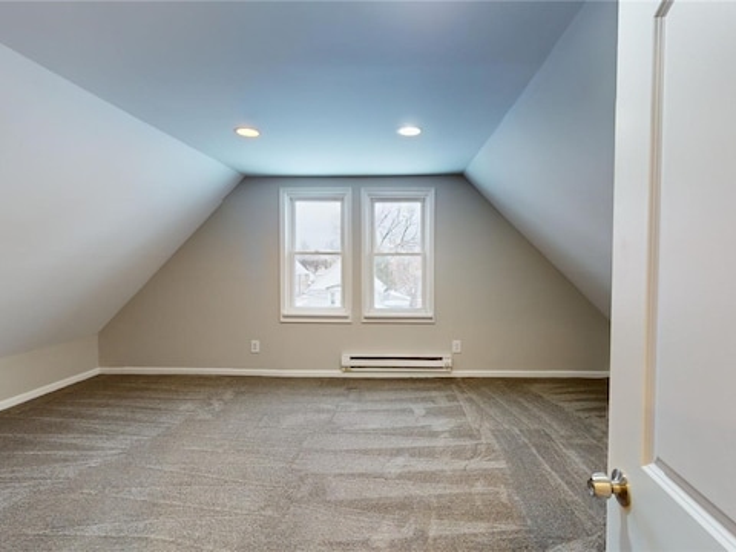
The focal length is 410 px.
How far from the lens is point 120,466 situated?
258 cm

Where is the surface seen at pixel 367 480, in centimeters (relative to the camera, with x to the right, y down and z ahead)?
(0, 116, 232)

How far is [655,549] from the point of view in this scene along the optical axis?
2.02 feet

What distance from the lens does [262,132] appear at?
2829mm

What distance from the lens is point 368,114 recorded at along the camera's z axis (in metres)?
2.45

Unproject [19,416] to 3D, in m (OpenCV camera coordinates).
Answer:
(-2.77, 1.12, 3.43)

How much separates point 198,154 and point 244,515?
2582mm

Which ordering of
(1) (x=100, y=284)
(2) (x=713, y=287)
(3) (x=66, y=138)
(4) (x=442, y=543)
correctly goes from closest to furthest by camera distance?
(2) (x=713, y=287) → (4) (x=442, y=543) → (3) (x=66, y=138) → (1) (x=100, y=284)

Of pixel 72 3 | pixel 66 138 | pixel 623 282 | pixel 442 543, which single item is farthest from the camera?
pixel 66 138

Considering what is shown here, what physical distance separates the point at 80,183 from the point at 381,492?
256 centimetres

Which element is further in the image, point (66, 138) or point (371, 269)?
point (371, 269)

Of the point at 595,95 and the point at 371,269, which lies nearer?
the point at 595,95

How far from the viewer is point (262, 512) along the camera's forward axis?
2064 millimetres

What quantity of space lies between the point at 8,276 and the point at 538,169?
3.60 metres

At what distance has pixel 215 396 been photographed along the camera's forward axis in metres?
3.85

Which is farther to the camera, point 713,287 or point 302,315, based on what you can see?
point 302,315

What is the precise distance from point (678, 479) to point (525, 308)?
3854mm

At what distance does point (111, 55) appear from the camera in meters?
1.84

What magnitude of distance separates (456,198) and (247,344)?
2.72m

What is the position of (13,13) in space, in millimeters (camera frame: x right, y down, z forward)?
(-1263, -941, 1541)

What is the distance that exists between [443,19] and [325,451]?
249cm

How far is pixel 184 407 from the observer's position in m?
3.59

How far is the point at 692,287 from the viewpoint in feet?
1.75
